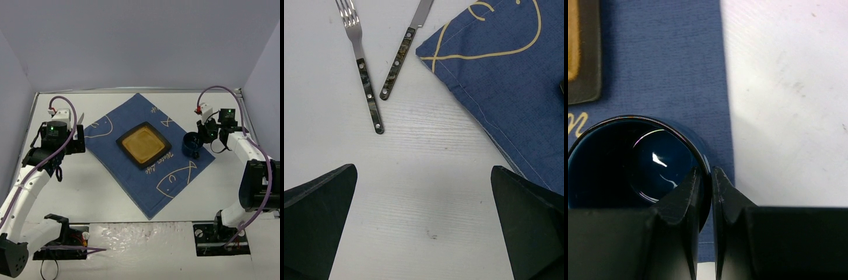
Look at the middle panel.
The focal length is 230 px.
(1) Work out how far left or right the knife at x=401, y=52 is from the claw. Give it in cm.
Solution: It comes to 4.2 centimeters left.
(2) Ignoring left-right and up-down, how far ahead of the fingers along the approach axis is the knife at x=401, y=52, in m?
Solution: 0.236 meters along the approach axis.
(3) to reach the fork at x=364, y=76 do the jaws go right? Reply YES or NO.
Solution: NO.
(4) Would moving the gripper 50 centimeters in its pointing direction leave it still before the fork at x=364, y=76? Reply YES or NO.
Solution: NO.
